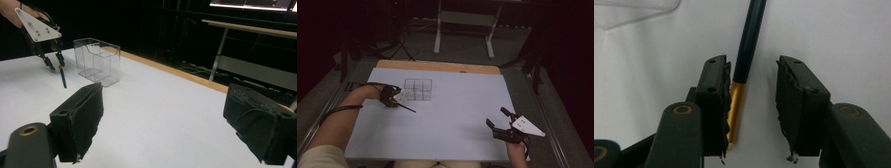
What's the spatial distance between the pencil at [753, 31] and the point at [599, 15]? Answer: The segment joining the pencil at [753, 31] and the point at [599, 15] has a length of 9.5 cm.
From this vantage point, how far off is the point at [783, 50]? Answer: The estimated depth of the point at [783, 50] from the camera is 11.4 cm.
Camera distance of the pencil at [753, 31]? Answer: From the viewpoint of this photo, the pencil at [753, 31] is 11.1 cm away.
